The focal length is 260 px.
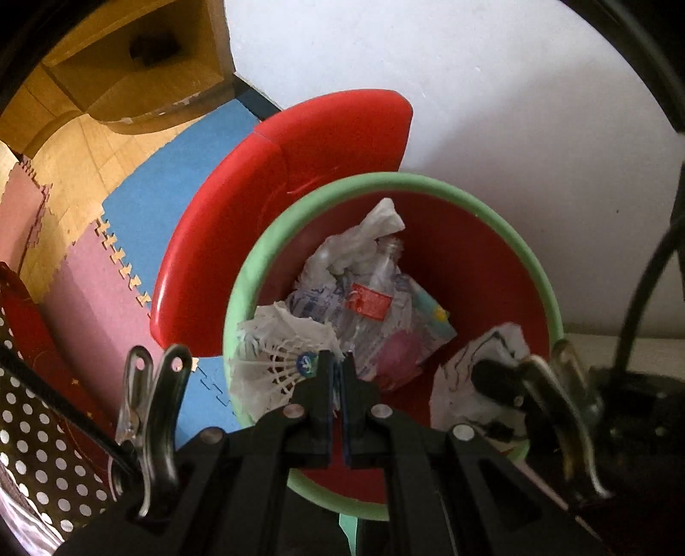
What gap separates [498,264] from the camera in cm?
19.5

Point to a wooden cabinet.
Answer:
(141,64)

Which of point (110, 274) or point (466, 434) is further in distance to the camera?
point (110, 274)

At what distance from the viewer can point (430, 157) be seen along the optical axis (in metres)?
0.324

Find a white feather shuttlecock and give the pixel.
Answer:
(274,359)

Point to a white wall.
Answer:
(471, 86)

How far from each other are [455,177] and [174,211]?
620 millimetres

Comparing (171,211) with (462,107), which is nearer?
(462,107)

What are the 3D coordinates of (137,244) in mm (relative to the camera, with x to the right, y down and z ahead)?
(-500, -125, 538)

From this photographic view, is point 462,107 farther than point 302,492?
Yes

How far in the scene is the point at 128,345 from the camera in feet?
1.743

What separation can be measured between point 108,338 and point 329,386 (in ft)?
2.443

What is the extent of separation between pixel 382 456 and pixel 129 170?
0.861 metres

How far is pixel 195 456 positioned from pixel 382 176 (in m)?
0.190

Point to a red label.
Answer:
[373,295]

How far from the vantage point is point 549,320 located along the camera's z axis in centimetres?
16.8

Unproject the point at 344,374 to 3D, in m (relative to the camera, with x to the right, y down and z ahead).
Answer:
(0.006, 0.034, 0.108)

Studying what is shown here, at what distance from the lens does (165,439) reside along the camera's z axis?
54mm

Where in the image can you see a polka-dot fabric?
(47, 449)

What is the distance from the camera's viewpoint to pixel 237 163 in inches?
6.12

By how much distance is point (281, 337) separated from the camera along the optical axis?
0.435 ft

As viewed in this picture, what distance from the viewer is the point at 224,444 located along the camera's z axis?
6.3cm
